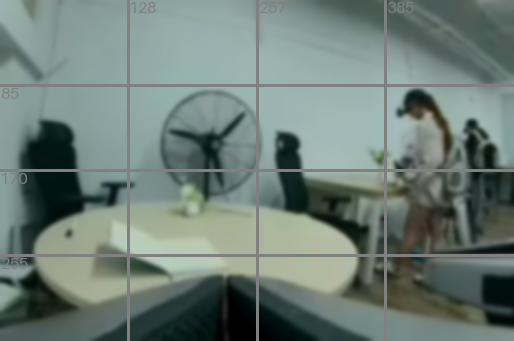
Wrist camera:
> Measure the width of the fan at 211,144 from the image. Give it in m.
0.81
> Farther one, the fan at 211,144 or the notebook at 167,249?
fan
